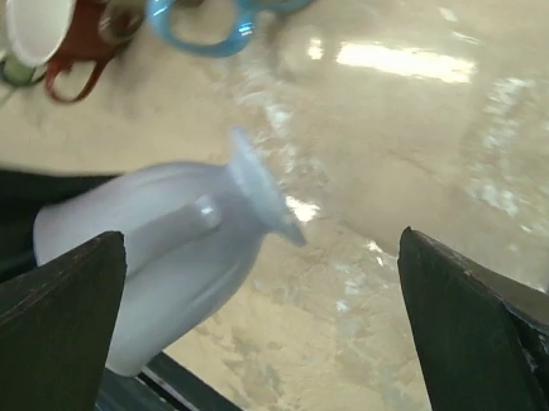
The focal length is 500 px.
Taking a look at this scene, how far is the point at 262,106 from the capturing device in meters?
0.381

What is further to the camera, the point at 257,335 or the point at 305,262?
the point at 257,335

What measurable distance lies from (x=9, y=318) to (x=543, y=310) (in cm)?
9.0

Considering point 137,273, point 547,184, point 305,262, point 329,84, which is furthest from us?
point 305,262

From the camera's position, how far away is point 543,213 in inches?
10.63

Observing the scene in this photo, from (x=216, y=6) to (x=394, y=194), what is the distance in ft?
0.707

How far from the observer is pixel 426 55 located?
0.301m

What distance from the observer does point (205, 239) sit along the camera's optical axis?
7.71 inches

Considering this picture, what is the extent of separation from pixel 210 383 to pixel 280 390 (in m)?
0.076

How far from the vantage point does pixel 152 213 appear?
0.195 meters

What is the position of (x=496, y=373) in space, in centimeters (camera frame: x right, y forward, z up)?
(3.9, 8.8, -2.9)

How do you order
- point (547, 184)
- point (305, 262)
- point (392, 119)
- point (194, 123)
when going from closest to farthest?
point (547, 184), point (392, 119), point (305, 262), point (194, 123)

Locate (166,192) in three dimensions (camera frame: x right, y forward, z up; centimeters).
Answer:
(-4.4, 20.0, 0.5)

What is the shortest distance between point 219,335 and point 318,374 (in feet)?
0.323

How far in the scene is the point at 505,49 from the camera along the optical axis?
10.81 inches

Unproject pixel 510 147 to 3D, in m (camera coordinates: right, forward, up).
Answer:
(0.131, 0.277, 0.032)

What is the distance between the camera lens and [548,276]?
271 millimetres

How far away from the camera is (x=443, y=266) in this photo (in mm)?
113

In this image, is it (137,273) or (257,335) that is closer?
(137,273)

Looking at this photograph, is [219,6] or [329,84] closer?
[329,84]

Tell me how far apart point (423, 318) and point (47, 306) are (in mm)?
88

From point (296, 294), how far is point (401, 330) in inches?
3.26

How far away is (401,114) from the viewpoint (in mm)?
314
